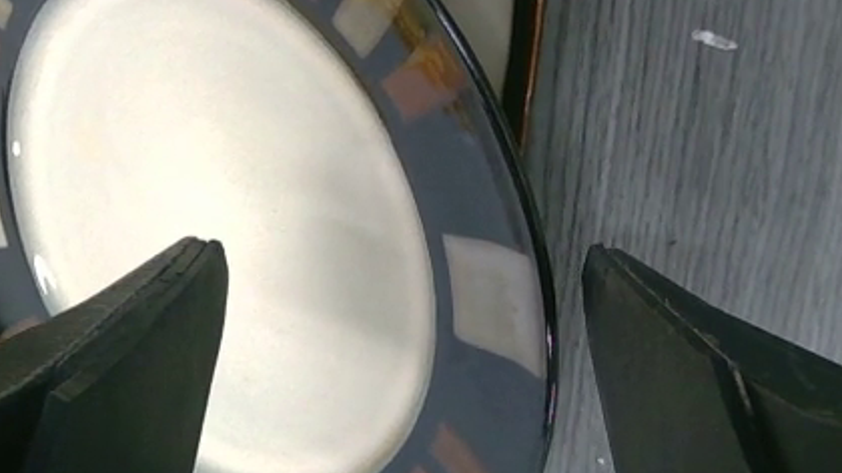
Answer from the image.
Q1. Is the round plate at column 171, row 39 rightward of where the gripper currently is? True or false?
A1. false

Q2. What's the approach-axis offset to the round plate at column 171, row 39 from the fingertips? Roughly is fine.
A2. 7 cm

